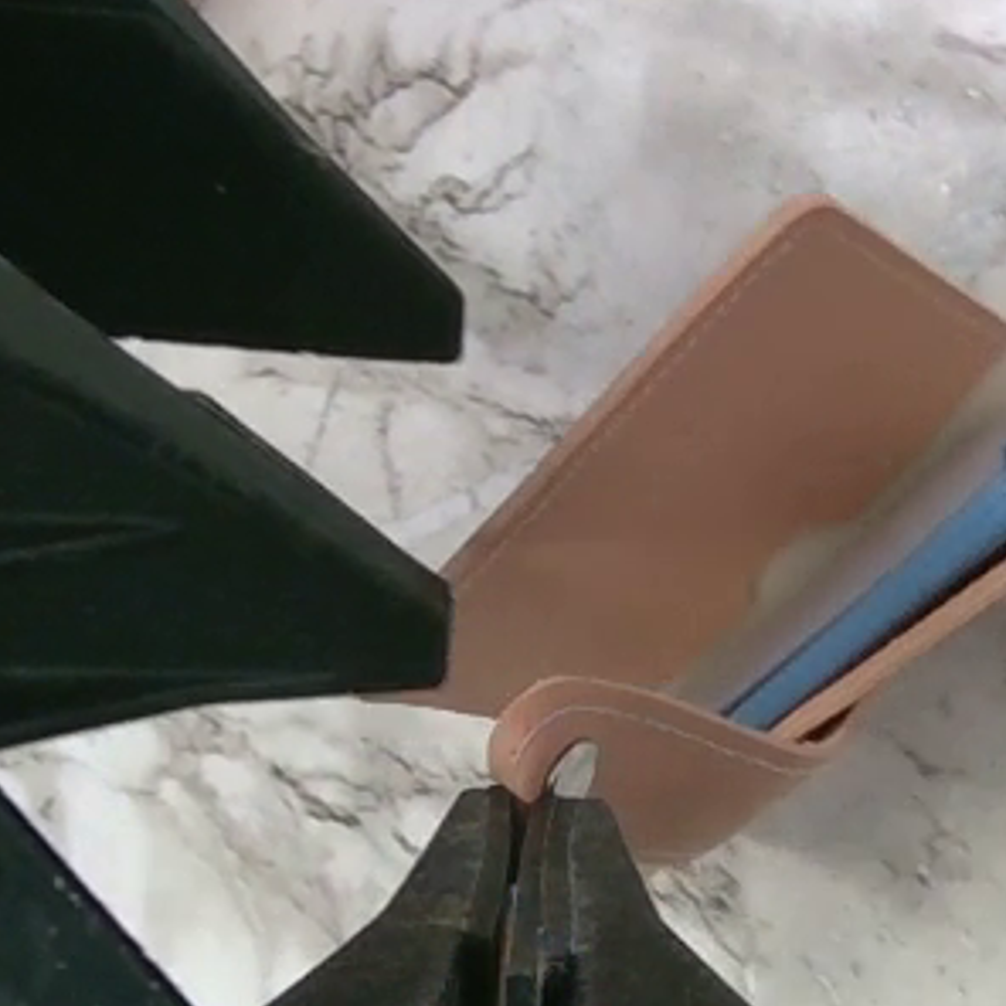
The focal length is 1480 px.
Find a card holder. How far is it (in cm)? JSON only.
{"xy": [827, 365], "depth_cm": 18.3}
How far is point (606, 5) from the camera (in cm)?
29.2
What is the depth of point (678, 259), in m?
0.282
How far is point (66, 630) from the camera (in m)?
0.162
